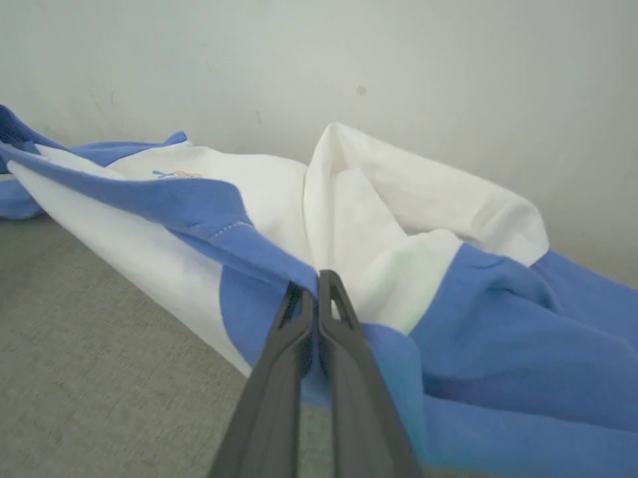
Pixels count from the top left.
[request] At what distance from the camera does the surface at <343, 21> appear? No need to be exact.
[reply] 11 inches.
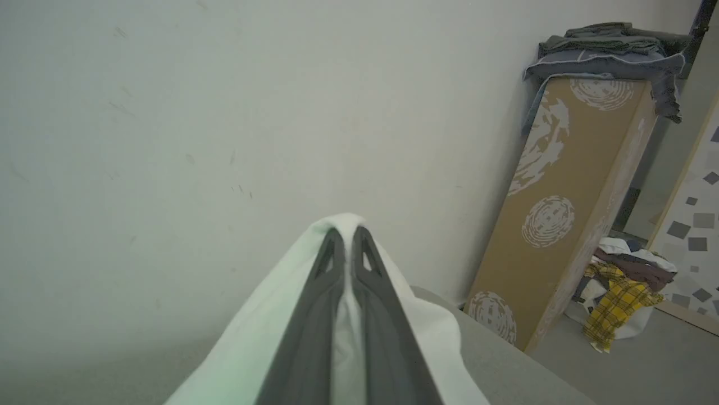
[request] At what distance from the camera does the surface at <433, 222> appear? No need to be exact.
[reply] 34 inches.
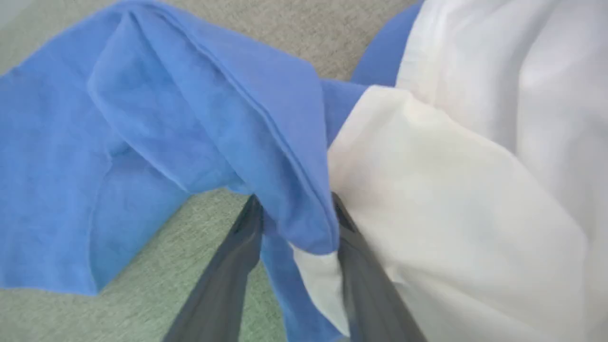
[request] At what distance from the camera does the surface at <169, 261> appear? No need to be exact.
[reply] 4 inches.
